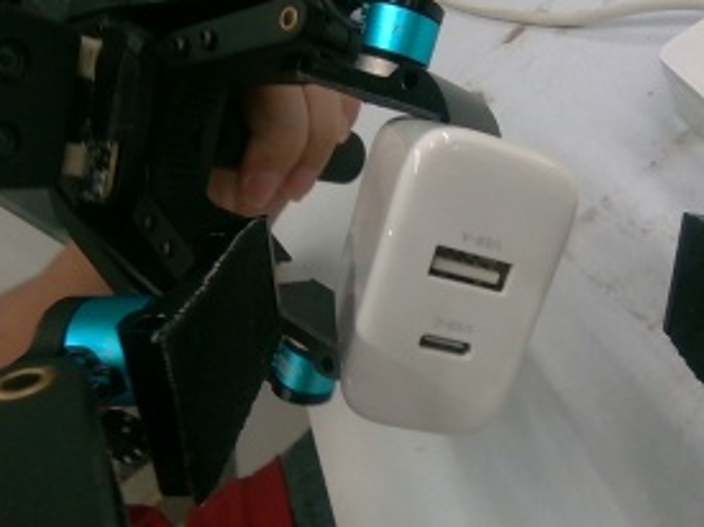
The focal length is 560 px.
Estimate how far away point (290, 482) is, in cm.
37.4
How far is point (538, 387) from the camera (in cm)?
20.5
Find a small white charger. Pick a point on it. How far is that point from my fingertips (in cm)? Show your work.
Where the fingertips would meet: pixel (473, 313), depth ≈ 11.2 cm
Small white charger: pixel (464, 208), depth ≈ 10.8 cm
Ahead = object depth - fingertip depth = 10.8 - 11.2 = -0.4 cm
Right of the fingertips ≈ -0.2 cm
Down from the fingertips ≈ -2.1 cm
Straight-line distance = sqrt(ahead^2 + right^2 + down^2) = sqrt((-0.4)^2 + (-0.2)^2 + (-2.1)^2) = 2.1 cm
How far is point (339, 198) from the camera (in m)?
0.378
